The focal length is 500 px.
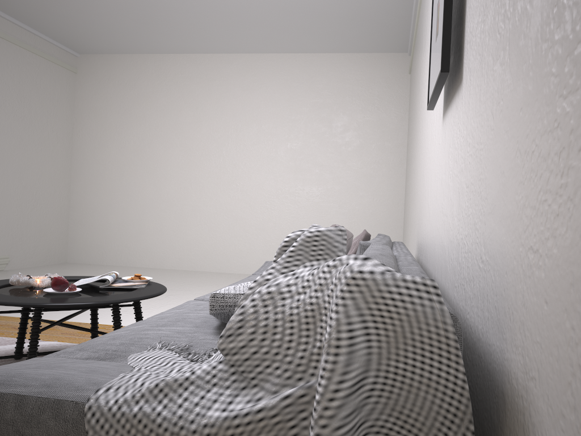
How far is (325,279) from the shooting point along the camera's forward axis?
0.94m

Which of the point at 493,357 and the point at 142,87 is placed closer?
the point at 493,357

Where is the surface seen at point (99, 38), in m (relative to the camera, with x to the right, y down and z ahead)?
(-2.95, -2.50, 7.00)

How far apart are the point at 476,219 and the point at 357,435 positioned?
644 mm

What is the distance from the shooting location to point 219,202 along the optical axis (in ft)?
24.2

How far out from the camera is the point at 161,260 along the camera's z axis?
24.7ft

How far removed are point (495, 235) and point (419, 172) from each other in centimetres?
286

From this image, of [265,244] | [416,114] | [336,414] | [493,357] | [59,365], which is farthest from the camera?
[265,244]

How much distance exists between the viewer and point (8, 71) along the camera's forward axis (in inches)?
252

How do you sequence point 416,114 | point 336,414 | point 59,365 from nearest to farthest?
point 336,414
point 59,365
point 416,114

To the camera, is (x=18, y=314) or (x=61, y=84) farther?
(x=61, y=84)

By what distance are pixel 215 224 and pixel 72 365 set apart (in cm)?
630

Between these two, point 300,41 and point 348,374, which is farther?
point 300,41

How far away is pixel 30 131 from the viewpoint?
683 centimetres

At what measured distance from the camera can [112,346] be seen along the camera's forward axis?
1.45 metres

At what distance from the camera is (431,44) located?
2.17 m

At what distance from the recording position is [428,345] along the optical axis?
838 millimetres

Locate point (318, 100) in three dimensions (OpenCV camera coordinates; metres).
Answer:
(0.11, -1.69, 7.17)

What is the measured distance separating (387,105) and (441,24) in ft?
17.8

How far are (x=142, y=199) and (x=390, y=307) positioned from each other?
7.25 metres

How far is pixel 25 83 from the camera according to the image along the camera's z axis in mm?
6695

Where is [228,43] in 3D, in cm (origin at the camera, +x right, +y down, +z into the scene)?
(-113, -242, 694)

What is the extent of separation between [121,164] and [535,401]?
7694 millimetres
